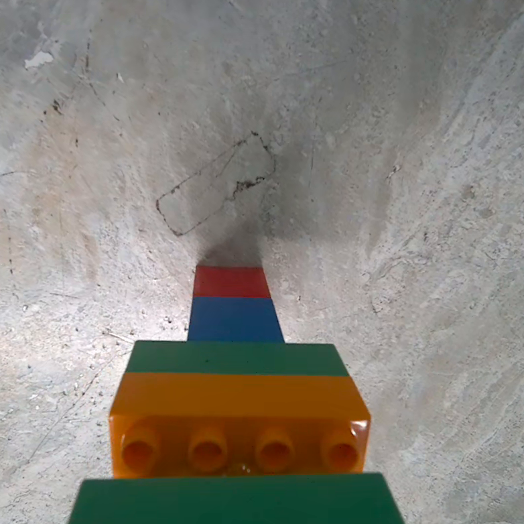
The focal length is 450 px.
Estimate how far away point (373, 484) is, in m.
0.09
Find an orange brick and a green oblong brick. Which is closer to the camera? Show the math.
Orange brick: pixel (191, 424), depth: about 10.9 cm
Green oblong brick: pixel (156, 357), depth: about 13.0 cm
Compare the depths: 10.9 < 13.0
Closer: orange brick
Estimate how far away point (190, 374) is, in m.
0.12
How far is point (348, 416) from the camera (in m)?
0.11
